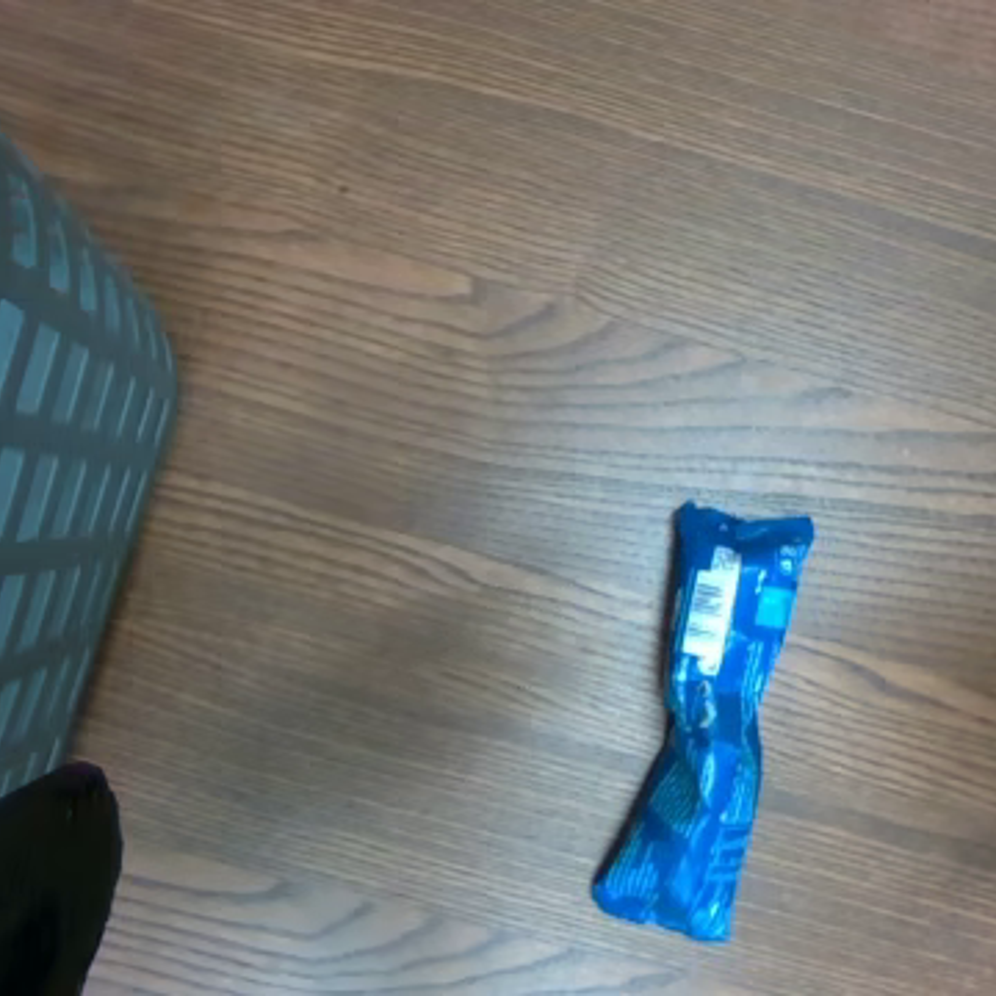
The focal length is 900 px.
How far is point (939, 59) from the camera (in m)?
0.440
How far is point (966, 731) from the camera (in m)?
0.425
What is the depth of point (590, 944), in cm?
40.7
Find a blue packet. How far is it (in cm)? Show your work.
Position in the image: (670, 875)
Edge pixels: (658, 922), (743, 521)
Size in the image = √((743 − 658)² + (922 − 521)²) = 410 px
Real size ≈ 17.9 cm
Distance from the camera = focal length × real size / size in the image = 900 × 17.9 / 410 = 39.3 cm
